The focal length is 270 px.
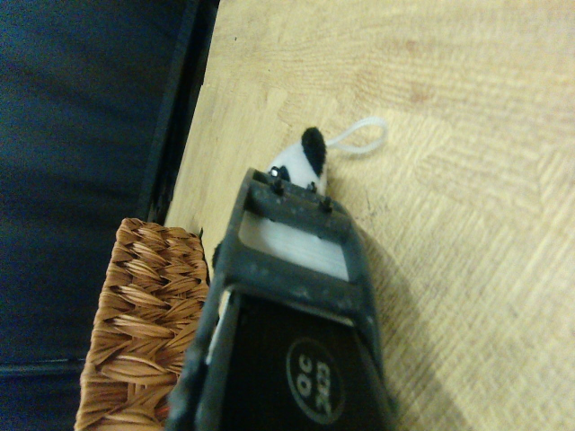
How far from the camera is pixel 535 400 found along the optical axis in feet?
0.173

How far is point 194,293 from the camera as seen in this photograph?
0.210 m

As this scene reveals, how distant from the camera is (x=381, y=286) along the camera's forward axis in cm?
9.0

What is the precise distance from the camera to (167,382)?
0.478 ft

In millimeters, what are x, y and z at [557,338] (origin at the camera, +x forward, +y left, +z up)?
(52, -60, -28)

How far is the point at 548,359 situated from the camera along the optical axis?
5.3cm

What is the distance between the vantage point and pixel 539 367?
0.054 meters

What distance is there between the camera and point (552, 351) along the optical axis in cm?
5.3

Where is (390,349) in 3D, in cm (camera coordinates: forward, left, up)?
(8.3, -4.0, -4.5)

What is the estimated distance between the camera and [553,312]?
0.054 m

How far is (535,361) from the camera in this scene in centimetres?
5.5
